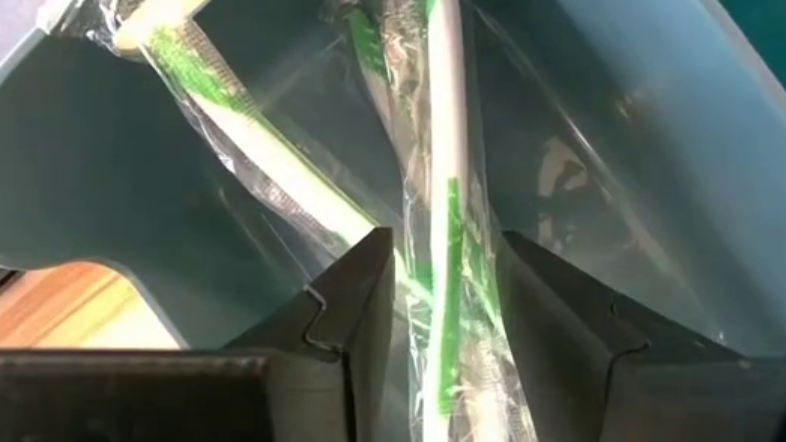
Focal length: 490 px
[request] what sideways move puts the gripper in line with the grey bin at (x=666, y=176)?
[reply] My estimate is 6.3 cm to the right.
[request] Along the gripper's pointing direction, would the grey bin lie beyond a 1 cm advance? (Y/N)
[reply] Y
